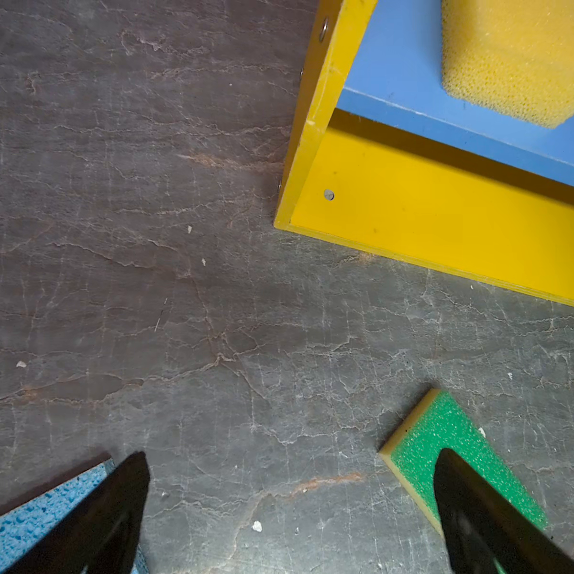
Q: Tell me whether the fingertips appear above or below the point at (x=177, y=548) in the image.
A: above
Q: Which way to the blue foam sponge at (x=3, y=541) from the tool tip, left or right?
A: left
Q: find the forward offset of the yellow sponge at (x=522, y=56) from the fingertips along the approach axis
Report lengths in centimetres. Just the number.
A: 10.7
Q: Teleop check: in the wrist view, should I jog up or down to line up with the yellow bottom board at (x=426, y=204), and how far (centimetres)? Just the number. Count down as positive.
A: -1.3
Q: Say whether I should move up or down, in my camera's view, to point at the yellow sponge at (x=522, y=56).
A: up
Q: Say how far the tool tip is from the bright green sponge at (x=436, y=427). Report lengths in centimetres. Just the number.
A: 19.0
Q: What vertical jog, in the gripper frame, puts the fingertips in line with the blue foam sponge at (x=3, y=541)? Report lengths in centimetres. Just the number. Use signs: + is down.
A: 11.4
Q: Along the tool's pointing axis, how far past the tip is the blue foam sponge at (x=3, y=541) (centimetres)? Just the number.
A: 3.8
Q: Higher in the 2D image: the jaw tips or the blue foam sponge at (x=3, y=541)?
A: the jaw tips
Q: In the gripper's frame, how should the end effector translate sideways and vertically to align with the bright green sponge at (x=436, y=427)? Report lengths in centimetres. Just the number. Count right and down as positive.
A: (10.9, 11.1)
